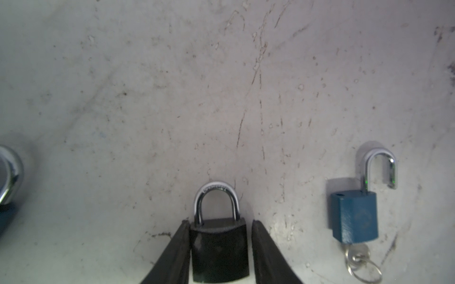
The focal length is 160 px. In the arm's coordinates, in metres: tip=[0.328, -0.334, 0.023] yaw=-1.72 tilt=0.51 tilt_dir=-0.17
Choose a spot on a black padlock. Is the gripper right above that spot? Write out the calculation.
Black padlock: at (219, 248)
Where the gripper would land: (222, 232)
Error right in the picture: about -0.002 m
Error up in the picture: about -0.002 m
Picture right, in the arm's axes = (cos(yaw), sin(yaw)) = (cos(-1.72), sin(-1.72)) = (-0.149, -0.989)
Picture up, in the arm's axes = (-sin(yaw), cos(yaw)) = (0.989, -0.149)
Move = error right * picture right + error up * picture up = -0.002 * (-0.149, -0.989) + (-0.002) * (0.989, -0.149) = (-0.002, 0.002) m
Goal = tip + move = (0.328, -0.334) + (-0.002, 0.002) = (0.326, -0.332) m
Length of the move = sqrt((-0.002)^2 + 0.002^2) = 0.003 m
Lined up (within 0.02 m)? 0.003 < 0.02, so yes
